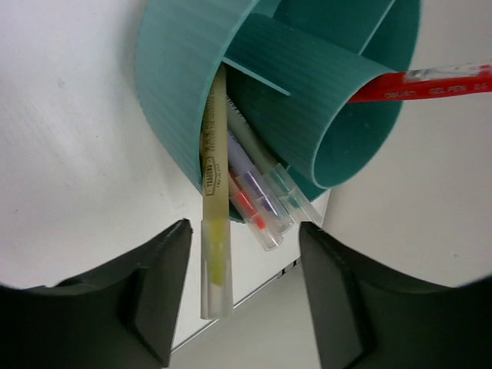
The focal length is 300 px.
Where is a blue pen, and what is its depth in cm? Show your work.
Location: (270, 207)
Endpoints: (244, 190), (262, 177)
Size in the image = √((262 - 244)² + (190 - 177)²) = 22 px
Physical size ≈ 1.1 cm
Distance from the camera = focal length · physical size / size in the image = 300 · 1.1 / 22 = 15.0 cm
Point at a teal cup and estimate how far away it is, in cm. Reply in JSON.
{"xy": [297, 57], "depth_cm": 13.6}
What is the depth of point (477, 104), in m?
0.25
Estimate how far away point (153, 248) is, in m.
0.10
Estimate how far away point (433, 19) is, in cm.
24.8
